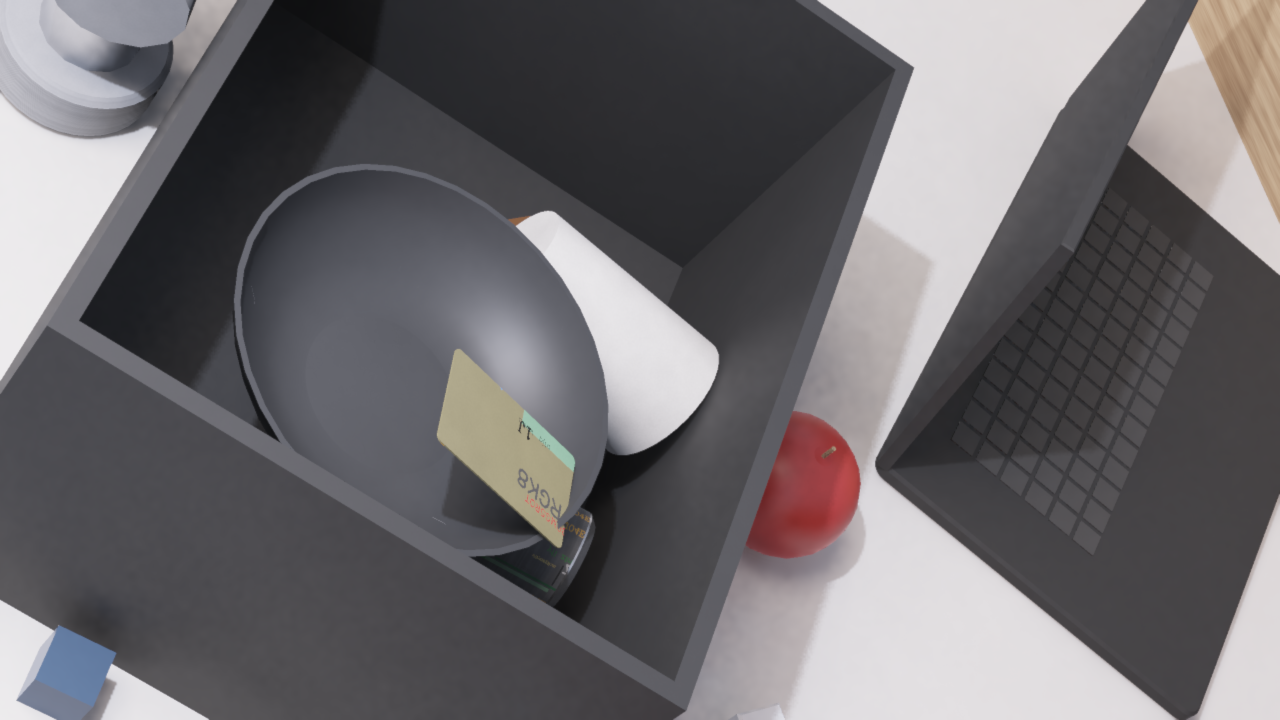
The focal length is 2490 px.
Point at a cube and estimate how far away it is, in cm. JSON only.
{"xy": [66, 676], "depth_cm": 110.1}
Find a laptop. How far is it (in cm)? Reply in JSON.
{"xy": [1108, 393], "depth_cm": 153.6}
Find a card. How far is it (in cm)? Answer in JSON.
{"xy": [506, 447], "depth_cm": 109.3}
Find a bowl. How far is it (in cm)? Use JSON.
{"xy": [388, 331], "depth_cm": 115.1}
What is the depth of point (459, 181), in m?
1.370
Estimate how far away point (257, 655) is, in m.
1.097
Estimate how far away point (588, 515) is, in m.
1.166
